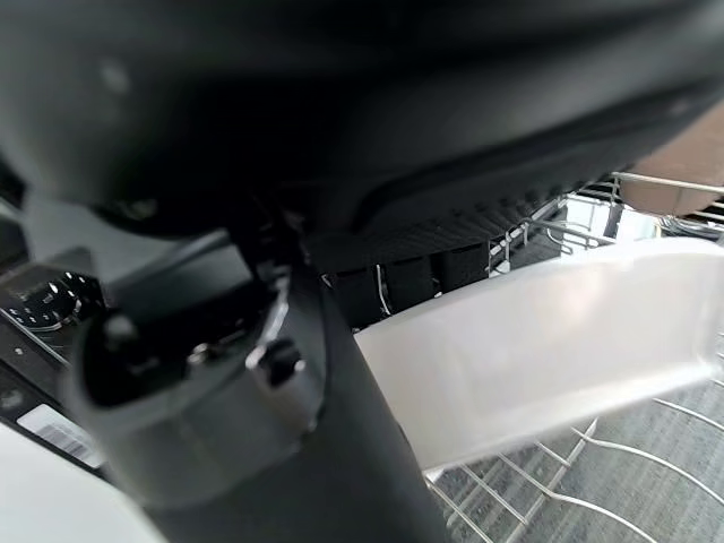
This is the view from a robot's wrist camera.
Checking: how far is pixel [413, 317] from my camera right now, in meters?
0.106 meters or so.

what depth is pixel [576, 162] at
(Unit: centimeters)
Roughly 7.2 centimeters from the viewpoint.

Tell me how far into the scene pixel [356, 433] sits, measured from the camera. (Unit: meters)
That's 0.068 meters.

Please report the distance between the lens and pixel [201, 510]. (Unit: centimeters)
Somewhere near 5.9 centimeters.

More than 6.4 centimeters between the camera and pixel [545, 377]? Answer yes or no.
Yes.

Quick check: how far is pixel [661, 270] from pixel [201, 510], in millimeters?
~135 millimeters

